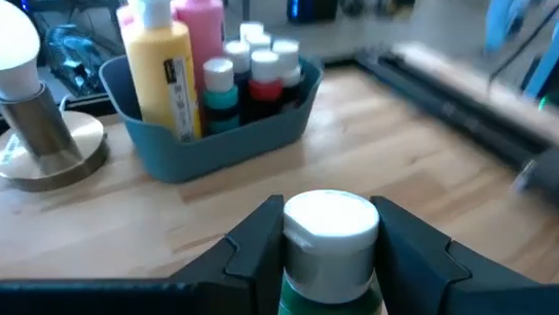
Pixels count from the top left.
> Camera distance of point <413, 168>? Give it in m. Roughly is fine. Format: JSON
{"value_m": 0.36}
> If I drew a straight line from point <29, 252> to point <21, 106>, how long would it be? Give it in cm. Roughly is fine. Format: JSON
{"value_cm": 12}
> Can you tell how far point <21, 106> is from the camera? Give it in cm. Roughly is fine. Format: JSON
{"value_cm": 28}
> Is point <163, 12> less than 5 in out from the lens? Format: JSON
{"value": false}
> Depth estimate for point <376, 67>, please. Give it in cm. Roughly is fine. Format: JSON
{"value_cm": 52}
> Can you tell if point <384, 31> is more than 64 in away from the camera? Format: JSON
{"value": true}
